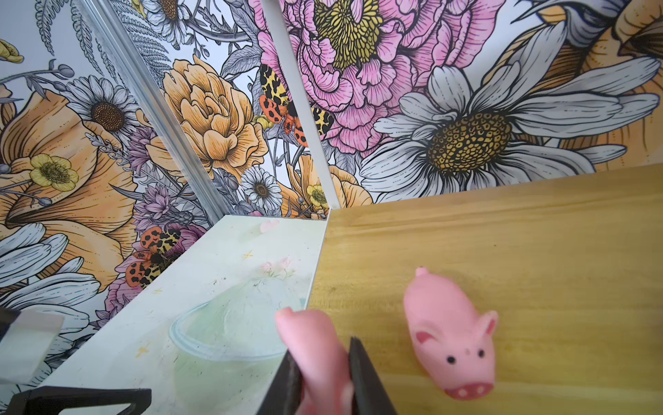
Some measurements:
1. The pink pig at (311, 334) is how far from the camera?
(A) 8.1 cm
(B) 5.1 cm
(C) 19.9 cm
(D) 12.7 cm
(A) 8.1 cm
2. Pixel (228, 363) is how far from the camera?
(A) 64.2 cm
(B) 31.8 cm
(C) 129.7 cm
(B) 31.8 cm
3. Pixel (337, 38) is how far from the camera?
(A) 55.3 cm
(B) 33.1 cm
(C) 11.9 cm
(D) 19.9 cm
(B) 33.1 cm
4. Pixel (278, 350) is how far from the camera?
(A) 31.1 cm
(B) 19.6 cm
(A) 31.1 cm
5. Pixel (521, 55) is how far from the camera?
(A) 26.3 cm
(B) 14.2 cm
(A) 26.3 cm
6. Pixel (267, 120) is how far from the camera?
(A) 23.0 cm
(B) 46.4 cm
(B) 46.4 cm
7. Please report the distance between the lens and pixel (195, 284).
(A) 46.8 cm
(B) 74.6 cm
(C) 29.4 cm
(A) 46.8 cm
